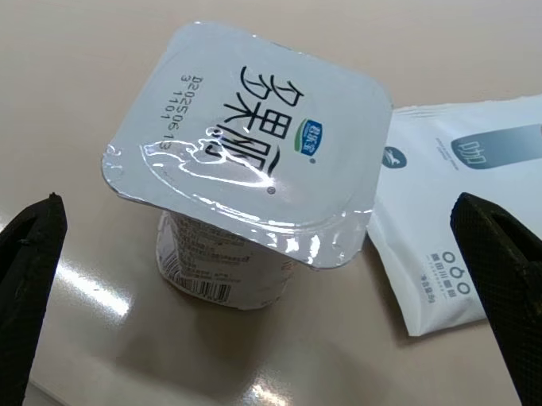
Is the cup's width under 2in?
Answer:
no
I want to know how far the cup is from the camera. Reply in plain English.
Answer:
The camera is separated from the cup by 5in.
